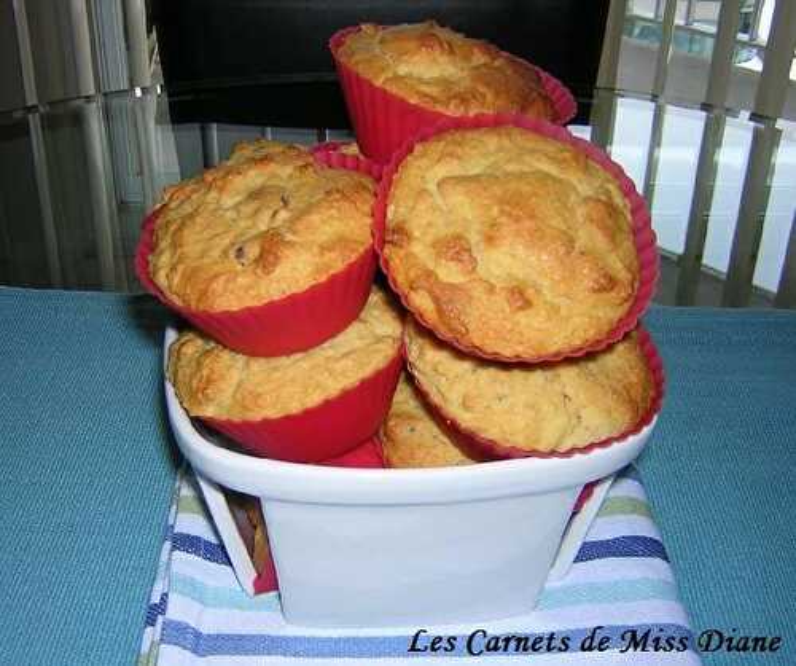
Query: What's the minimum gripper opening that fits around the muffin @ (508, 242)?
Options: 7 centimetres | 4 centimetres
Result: 7 centimetres
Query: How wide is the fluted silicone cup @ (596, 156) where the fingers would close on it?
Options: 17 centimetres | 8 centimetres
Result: 8 centimetres
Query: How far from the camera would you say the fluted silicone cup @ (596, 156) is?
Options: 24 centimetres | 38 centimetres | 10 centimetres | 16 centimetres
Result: 38 centimetres
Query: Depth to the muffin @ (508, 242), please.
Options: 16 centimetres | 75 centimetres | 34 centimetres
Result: 34 centimetres
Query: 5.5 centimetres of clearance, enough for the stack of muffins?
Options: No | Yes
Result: No
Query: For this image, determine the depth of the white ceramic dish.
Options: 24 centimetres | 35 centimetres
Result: 35 centimetres
